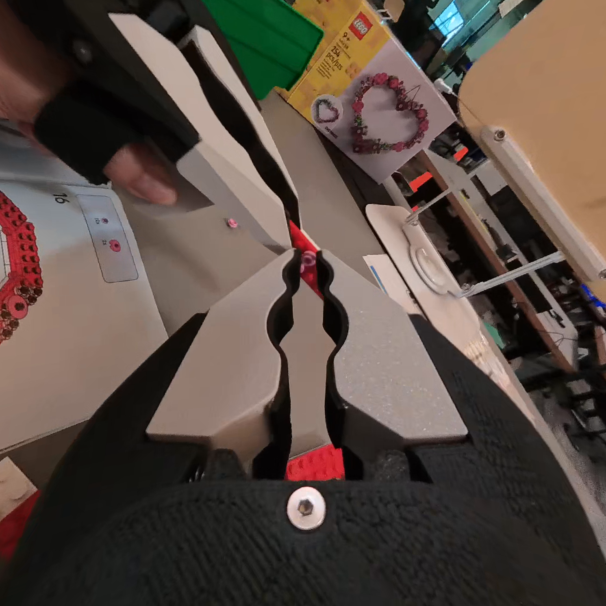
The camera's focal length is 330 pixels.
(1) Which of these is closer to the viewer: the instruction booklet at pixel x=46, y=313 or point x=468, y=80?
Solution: the instruction booklet at pixel x=46, y=313
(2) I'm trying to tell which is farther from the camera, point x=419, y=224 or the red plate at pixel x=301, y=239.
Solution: point x=419, y=224
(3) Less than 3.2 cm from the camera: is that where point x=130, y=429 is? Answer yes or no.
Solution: no
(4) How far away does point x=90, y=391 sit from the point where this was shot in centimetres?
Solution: 14.7 cm
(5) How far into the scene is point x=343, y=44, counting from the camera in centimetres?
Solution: 37.3 cm
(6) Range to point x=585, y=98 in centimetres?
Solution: 31.5 cm
